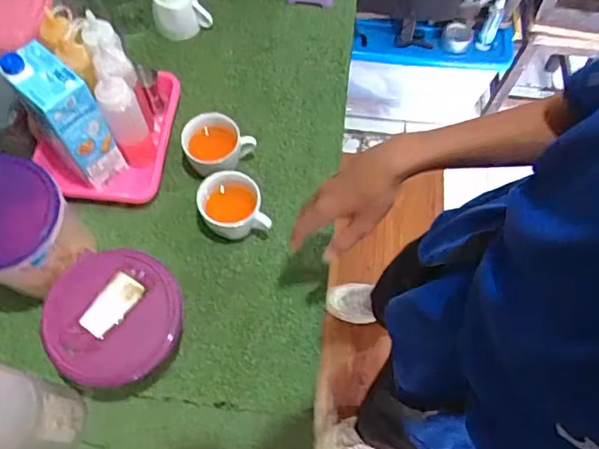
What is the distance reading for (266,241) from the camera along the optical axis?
73.8cm

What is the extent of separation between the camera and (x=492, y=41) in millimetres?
1643

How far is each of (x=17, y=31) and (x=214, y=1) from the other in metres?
0.342

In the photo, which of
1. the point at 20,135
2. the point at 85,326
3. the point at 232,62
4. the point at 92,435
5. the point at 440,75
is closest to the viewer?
the point at 85,326

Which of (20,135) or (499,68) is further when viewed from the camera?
(499,68)

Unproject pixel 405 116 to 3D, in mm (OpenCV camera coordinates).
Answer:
(392, -400, 1942)

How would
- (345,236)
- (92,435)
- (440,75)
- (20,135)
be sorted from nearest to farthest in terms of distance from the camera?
(345,236), (92,435), (20,135), (440,75)

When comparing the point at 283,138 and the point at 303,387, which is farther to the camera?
the point at 283,138

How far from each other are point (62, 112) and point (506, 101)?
168.8cm

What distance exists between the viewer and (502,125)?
0.470 meters

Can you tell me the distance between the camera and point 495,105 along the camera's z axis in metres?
1.917

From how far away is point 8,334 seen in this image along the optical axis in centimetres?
66.7

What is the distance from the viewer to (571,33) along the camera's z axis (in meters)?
1.598

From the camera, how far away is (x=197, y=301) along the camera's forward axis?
2.301ft

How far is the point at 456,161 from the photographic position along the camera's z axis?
0.482 metres

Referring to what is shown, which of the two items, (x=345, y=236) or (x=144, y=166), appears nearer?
(x=345, y=236)

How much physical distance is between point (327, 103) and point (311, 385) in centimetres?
43.9

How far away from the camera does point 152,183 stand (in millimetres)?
757

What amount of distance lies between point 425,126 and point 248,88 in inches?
50.28

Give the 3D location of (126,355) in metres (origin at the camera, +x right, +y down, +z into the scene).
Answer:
(-0.190, 0.143, 0.573)

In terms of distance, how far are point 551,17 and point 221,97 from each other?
3.961 feet

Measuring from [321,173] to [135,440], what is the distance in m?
0.440

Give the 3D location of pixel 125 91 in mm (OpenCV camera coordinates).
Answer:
(-218, -166, 657)
